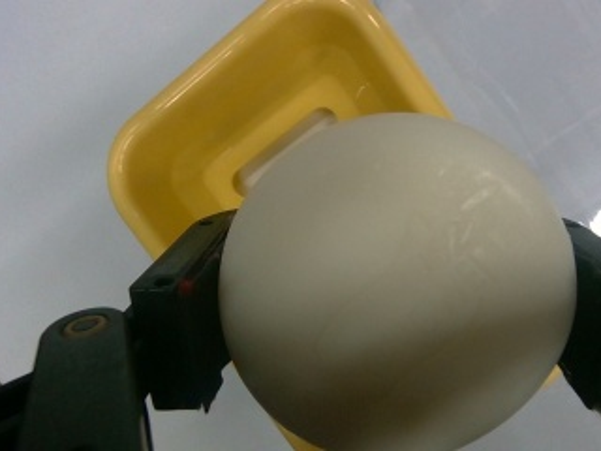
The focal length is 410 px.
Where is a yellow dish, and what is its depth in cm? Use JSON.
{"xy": [310, 68], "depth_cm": 12.9}
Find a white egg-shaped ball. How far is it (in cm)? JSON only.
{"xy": [397, 288], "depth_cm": 6.6}
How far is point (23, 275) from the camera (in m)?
0.171
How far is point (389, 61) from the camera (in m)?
0.104
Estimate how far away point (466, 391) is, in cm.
7.0
